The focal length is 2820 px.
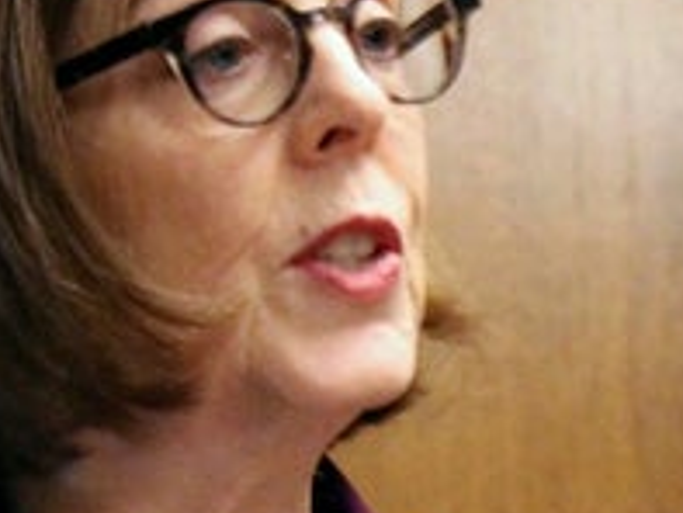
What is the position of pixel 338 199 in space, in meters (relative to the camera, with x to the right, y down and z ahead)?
(0.00, -0.03, 1.49)

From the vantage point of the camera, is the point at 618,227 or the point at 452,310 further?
the point at 618,227

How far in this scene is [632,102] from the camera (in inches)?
126

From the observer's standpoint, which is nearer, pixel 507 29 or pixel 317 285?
pixel 317 285

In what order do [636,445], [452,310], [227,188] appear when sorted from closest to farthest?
[227,188], [452,310], [636,445]

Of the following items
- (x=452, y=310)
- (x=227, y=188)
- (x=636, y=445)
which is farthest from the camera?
(x=636, y=445)

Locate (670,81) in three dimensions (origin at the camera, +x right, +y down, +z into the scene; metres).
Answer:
(0.38, -0.20, 3.22)

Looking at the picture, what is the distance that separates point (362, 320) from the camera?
1489 mm

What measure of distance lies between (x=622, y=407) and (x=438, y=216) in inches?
11.8

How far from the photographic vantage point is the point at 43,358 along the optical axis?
4.72 ft

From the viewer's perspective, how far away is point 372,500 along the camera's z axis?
10.4 feet

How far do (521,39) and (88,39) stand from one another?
175cm

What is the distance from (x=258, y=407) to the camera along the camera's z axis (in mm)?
1502

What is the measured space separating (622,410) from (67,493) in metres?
1.70

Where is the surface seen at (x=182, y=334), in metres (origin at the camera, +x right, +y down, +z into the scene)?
(-0.08, 0.04, 1.47)

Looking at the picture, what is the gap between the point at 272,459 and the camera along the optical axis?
1524 mm

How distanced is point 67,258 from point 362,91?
0.18 m

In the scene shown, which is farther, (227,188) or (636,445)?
(636,445)

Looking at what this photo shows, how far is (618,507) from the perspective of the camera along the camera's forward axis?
317 centimetres

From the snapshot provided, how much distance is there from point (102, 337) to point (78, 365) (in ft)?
0.06

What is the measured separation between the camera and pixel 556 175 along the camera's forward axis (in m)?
3.21

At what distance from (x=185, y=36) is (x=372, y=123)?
109mm

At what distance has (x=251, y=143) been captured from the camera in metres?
1.47
